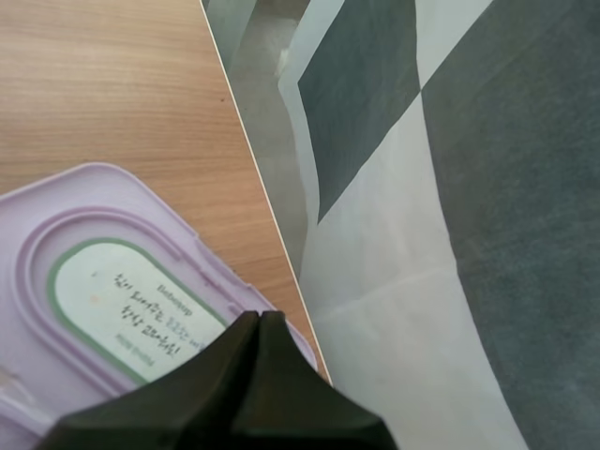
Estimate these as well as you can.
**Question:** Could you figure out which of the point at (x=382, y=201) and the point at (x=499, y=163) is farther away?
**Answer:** The point at (x=382, y=201)

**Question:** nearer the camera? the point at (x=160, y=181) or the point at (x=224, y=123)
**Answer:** The point at (x=160, y=181)

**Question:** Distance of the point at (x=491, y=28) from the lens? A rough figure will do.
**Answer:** Around 120 mm

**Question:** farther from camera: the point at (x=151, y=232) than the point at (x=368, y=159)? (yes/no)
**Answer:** No

